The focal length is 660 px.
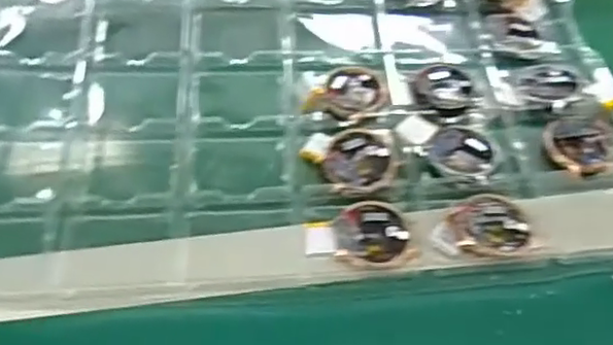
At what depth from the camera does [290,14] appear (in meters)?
0.495

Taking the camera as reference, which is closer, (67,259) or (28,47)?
(67,259)

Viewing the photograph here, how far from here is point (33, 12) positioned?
48.4 cm

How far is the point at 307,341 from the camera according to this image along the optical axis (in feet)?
1.144

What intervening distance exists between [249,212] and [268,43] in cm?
14.8

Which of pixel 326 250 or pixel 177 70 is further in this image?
pixel 177 70

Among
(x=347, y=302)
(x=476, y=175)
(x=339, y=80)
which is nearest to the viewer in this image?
(x=347, y=302)

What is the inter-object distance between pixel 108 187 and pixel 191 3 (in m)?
0.152

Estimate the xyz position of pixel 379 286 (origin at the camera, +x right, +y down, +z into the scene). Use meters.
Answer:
(0.041, 0.064, 0.365)

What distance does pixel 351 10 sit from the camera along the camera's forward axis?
50.3 centimetres

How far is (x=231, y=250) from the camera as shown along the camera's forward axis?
380 mm

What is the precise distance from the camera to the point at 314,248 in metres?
0.378

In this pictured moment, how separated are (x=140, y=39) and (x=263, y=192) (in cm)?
16.3

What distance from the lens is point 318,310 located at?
1.175ft

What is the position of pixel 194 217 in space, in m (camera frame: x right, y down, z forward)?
(-0.068, 0.027, 0.395)

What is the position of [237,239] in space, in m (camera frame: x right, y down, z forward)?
(-0.041, 0.039, 0.386)

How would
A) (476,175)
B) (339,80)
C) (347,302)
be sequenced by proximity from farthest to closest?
(339,80) → (476,175) → (347,302)

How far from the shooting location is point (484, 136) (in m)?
0.439

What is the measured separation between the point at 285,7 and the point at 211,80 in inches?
3.21

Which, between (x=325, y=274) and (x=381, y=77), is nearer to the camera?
(x=325, y=274)

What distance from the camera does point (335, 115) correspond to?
0.445m

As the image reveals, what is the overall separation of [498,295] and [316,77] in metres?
0.191

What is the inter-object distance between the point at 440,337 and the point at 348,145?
0.135 metres
